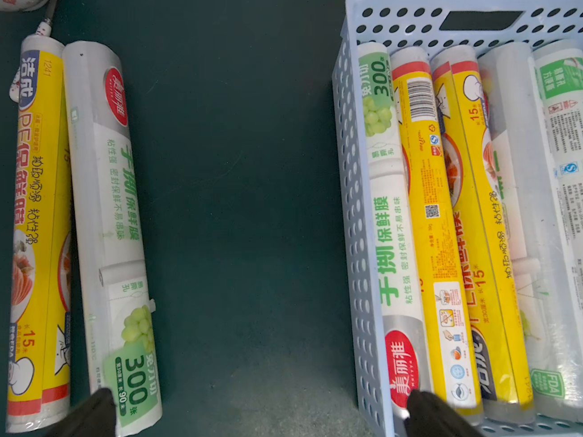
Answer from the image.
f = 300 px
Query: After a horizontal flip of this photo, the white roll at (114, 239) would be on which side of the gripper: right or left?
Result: right
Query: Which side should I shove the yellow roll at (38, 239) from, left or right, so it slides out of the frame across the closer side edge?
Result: right
